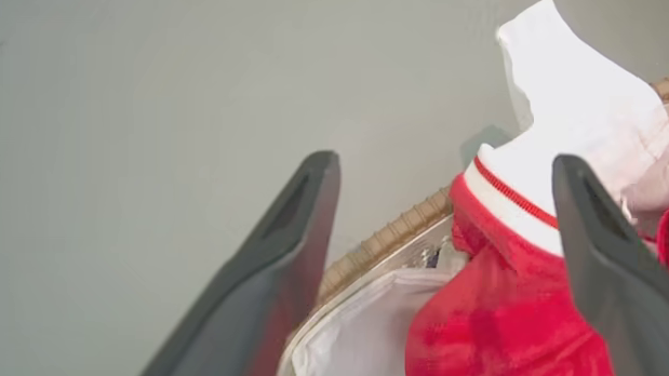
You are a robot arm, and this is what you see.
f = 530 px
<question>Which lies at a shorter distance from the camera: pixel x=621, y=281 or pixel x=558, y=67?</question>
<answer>Pixel x=621, y=281.</answer>
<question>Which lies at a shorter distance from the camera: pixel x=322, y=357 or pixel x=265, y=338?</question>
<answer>Pixel x=265, y=338.</answer>
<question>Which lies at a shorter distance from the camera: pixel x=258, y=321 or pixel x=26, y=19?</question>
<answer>Pixel x=258, y=321.</answer>
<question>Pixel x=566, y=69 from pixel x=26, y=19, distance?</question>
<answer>0.426 metres.</answer>
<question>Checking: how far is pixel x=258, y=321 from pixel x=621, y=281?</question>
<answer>0.051 metres.</answer>
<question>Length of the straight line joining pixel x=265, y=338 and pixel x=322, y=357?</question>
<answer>0.161 metres.</answer>
